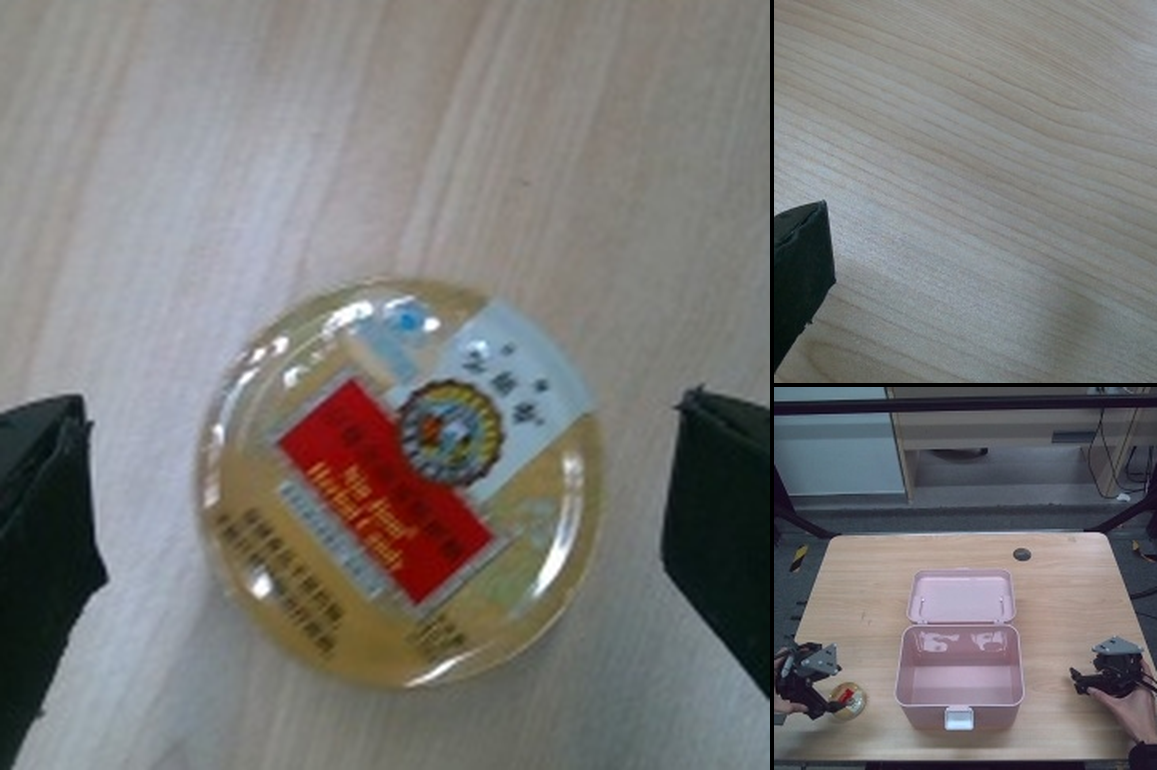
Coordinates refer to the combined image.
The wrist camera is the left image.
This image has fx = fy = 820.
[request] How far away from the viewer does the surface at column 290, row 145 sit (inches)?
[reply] 6.6 inches
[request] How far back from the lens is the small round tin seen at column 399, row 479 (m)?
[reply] 0.138 meters
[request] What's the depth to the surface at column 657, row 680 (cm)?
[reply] 16.0 centimeters
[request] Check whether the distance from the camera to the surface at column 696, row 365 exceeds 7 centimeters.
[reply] yes
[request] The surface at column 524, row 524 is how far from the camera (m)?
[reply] 0.139 meters
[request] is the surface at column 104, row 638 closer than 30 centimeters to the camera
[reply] yes
